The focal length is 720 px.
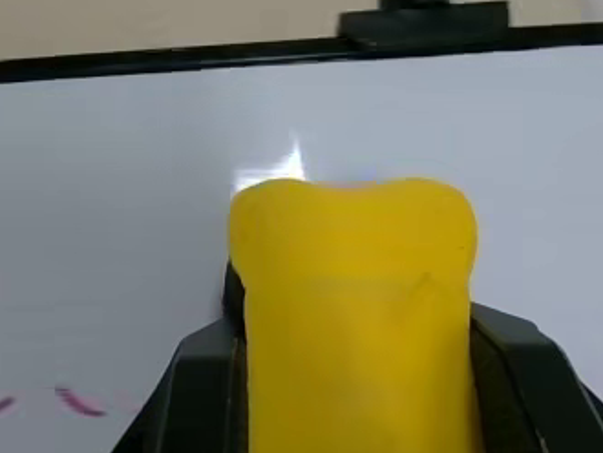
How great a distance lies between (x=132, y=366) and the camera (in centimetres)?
10.2

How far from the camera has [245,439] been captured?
78mm

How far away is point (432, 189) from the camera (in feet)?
0.32

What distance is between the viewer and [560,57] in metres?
0.12

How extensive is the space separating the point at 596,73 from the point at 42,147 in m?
0.09

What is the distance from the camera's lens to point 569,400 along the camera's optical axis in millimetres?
74

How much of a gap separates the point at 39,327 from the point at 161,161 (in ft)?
0.10

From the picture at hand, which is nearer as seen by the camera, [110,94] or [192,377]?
[192,377]

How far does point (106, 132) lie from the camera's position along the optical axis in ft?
0.37

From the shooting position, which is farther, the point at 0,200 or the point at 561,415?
the point at 0,200

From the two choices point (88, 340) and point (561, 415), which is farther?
point (88, 340)

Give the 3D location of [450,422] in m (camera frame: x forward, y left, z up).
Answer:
(0.082, -0.017, -0.023)

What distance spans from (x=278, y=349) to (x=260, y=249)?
14 millimetres

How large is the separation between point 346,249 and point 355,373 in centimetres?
1.7

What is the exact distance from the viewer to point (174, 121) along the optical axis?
0.373 ft

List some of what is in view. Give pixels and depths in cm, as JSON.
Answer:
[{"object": "eraser", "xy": [353, 384], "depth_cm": 8.3}]

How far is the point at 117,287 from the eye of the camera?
105mm

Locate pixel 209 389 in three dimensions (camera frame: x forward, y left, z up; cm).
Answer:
(7.8, 1.0, -1.8)
